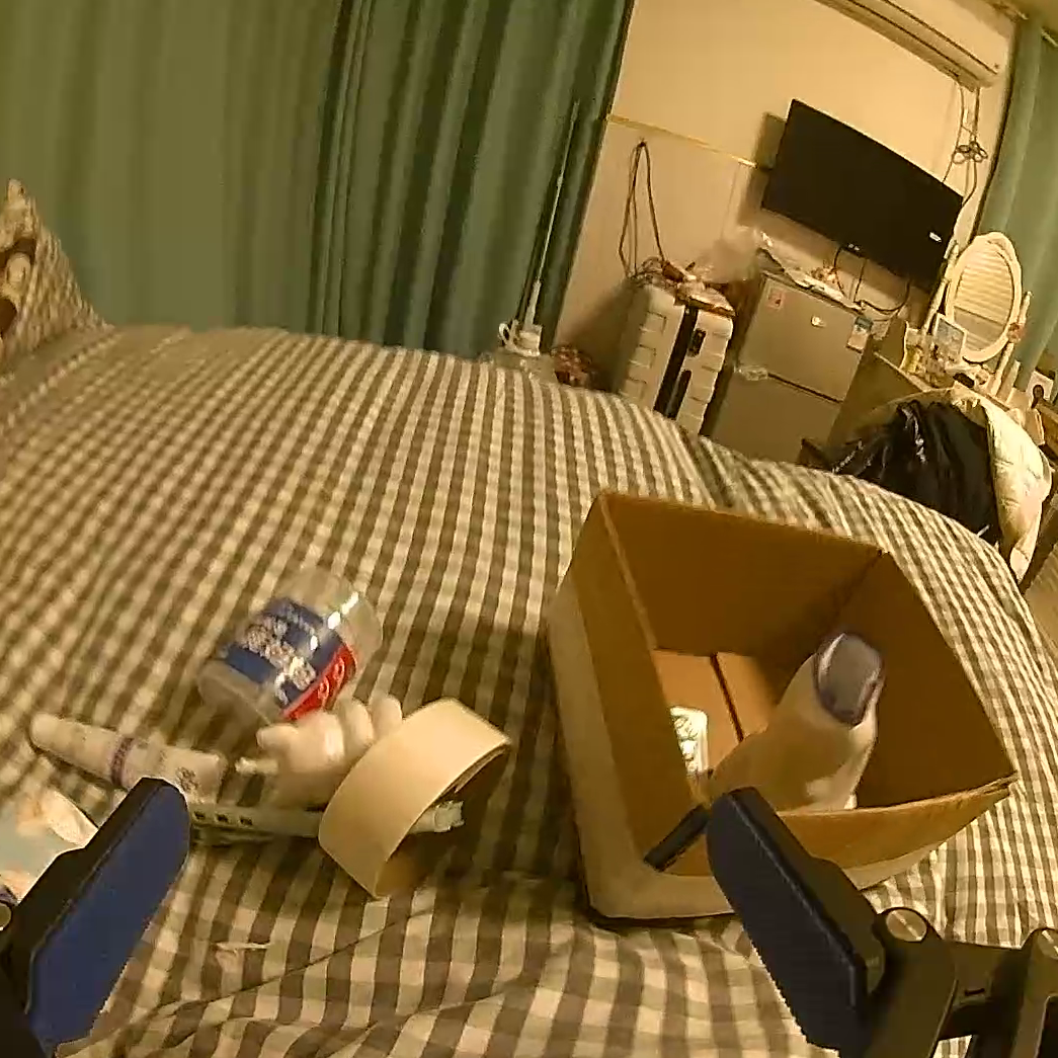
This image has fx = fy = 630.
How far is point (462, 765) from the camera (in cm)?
21.8
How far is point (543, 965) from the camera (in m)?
0.200
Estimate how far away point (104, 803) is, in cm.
27.3
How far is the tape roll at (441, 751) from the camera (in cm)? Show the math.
Physical size ≈ 7.8 cm
Edge pixels: (345, 871), (479, 718)
Apparent size = √((479 - 345)² + (871 - 718)²) = 203 px
Distance from the camera = focal length · physical size / apparent size = 630 · 7.8 / 203 = 24.2 cm
